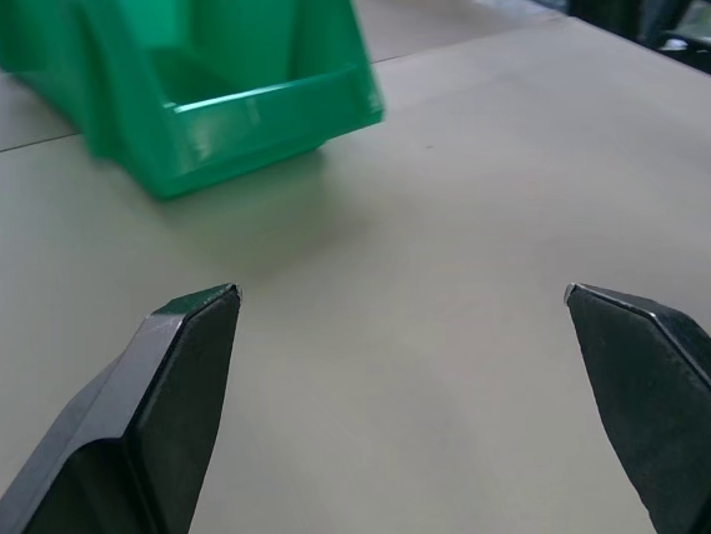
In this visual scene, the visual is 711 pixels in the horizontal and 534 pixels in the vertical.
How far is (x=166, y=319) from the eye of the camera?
0.255ft

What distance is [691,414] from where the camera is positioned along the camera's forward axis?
6.7 centimetres

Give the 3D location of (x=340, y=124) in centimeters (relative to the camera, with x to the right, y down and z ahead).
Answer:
(-0.7, -6.8, 23.7)

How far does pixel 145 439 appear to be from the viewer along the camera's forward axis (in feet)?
0.20

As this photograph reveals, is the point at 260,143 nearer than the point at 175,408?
No

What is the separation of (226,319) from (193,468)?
2.9cm

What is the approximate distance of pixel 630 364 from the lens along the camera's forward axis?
8.1 centimetres

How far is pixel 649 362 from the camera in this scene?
0.251 feet

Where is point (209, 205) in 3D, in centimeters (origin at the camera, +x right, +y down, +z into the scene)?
(-6.5, -2.7, 22.3)

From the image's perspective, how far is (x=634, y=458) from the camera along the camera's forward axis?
0.257 feet

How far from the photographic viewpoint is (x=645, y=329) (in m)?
0.08

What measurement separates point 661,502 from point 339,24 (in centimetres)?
22.4

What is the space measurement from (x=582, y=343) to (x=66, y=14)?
210mm

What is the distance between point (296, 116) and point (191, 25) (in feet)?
0.46

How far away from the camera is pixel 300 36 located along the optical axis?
24.9 cm

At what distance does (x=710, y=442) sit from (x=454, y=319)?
0.425 feet

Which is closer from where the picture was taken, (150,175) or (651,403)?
(651,403)

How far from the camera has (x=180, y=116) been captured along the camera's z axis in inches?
7.36

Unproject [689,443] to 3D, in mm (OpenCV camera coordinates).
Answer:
(47, 25, 66)

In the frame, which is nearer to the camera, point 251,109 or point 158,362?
point 158,362

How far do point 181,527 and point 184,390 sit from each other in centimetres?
2.0
